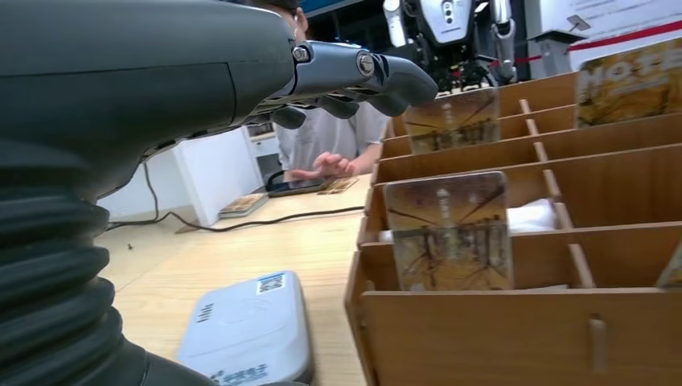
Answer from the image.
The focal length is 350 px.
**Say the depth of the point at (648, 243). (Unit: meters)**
0.144 meters or so.

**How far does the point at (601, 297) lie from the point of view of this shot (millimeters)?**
130 millimeters or so.

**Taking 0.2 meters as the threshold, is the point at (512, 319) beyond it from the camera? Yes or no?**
no

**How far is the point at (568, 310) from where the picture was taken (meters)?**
0.137 meters.

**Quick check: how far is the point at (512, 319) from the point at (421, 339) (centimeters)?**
That's roughly 4.2 centimeters.

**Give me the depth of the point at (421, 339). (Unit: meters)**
That's 0.164 meters.

